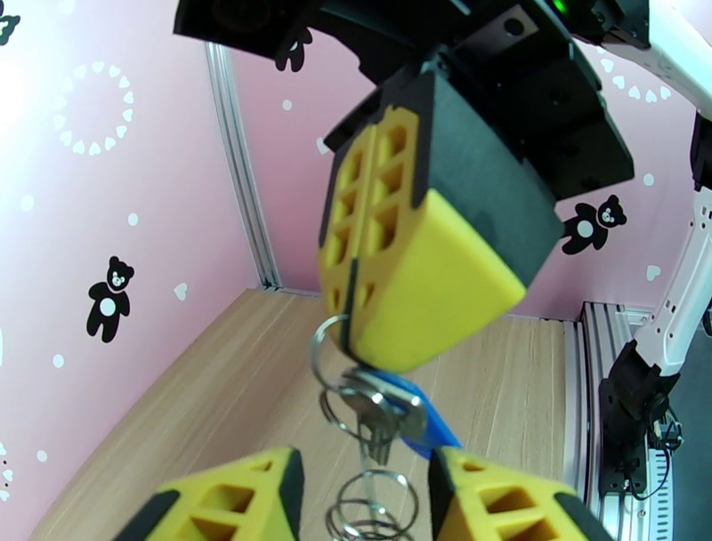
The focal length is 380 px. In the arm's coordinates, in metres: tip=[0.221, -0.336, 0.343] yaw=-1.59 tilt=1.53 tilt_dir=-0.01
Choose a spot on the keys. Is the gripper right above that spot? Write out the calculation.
Keys: at (381, 423)
Spot straight below the gripper: (373, 462)
Error right in the picture ≈ 0.004 m
Error up in the picture ≈ 0.003 m
Picture right, in the arm's axes = (cos(yaw), sin(yaw)) = (cos(-1.59), sin(-1.59)) = (-0.019, -1.000)
Picture up, in the arm's axes = (-sin(yaw), cos(yaw)) = (1.000, -0.019)
Move = error right × picture right + error up × picture up = 0.004 × (-0.019, -1.000) + 0.003 × (1.000, -0.019) = (0.003, -0.004) m
Target = tip + move = (0.221, -0.336) + (0.003, -0.004) = (0.224, -0.340) m
Distance to move = √(0.003² + (-0.004)²) = 0.005 m
Lined up (within 0.02 m)? 0.005 < 0.02, so yes
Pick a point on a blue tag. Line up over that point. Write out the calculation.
Blue tag: at (432, 431)
Spot straight below the gripper: (373, 462)
Error right in the picture ≈ 0.016 m
Error up in the picture ≈ 0.002 m
Picture right, in the arm's axes = (cos(yaw), sin(yaw)) = (cos(-1.59), sin(-1.59)) = (-0.019, -1.000)
Picture up, in the arm's axes = (-sin(yaw), cos(yaw)) = (1.000, -0.019)
Move = error right × picture right + error up × picture up = 0.016 × (-0.019, -1.000) + 0.002 × (1.000, -0.019) = (0.002, -0.016) m
Target = tip + move = (0.221, -0.336) + (0.002, -0.016) = (0.223, -0.352) m
Distance to move = √(0.002² + (-0.016)²) = 0.016 m
Already lined up (within 0.02 m)? 0.016 < 0.02, so yes
